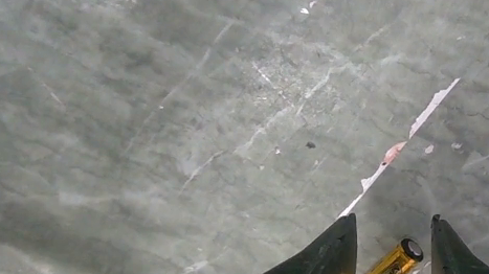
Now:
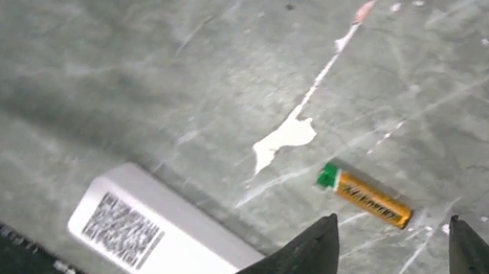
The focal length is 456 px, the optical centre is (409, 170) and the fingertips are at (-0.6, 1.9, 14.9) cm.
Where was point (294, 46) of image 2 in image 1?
[315, 184]
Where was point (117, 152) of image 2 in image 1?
out of view
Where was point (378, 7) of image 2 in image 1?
[410, 149]
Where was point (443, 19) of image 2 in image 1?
[482, 162]
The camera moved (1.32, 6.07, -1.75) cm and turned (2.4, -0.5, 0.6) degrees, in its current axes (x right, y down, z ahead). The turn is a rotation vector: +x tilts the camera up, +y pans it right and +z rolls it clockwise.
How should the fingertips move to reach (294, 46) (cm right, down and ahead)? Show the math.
Same point in image 1: (315, 184)
Lens distortion: small
Corrected for the turn = (315, 184) rotated by (-2.4, 0.5, -0.6) degrees = (319, 204)
Parallax in y = 204 - 46 = 158 px
Pixels from centre = 204 - 170 = 34 px
Depth = (focal length * move down - pixels from centre * move ahead) / parallax = (456 * 6.07 - 34 * (-1.75)) / 158 = (2767.92 - (-59.5)) / 158 = 2827.42 / 158 = 17.9 cm
Right of the camera = (x - centre x) * depth / focal length = (294 - 409) * 17.9 / 456 = -4.5 cm
Down from the camera = (y - centre y) * depth / focal length = (46 - 170) * 17.9 / 456 = -4.9 cm
Offset = (right, down, depth) - fingertips = (-4.5, -4.9, 17.9) - (-0.6, 1.9, 14.9) = (-3.9, -6.8, 3.0) cm
Between the fingers? no
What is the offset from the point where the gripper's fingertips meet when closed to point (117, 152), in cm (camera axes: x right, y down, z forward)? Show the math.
Same point in image 1: out of view, so can't triangulate
Depth by eye ≈ 19.9 cm
Right of the camera ≈ -12.9 cm
Down from the camera ≈ -0.8 cm
Offset = (right, down, depth) - fingertips = (-12.9, -0.8, 19.9) - (-0.6, 1.9, 14.9) = (-12.3, -2.7, 5.0) cm
Between the fingers? no
